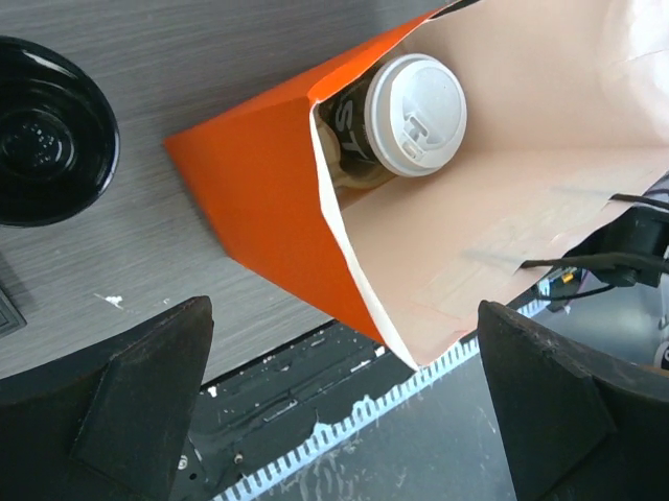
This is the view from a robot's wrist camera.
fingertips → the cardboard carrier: 25.1cm.
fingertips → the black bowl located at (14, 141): 26.9cm.
